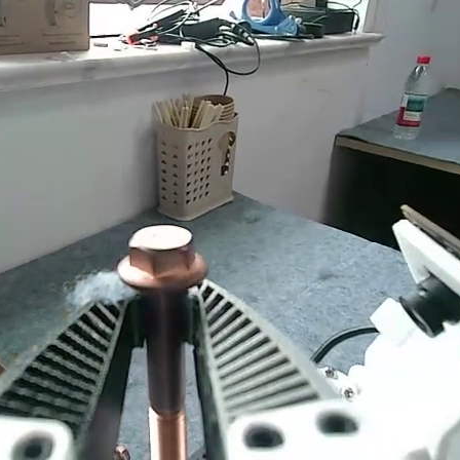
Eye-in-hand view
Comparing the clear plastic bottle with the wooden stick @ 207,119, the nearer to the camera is the wooden stick.
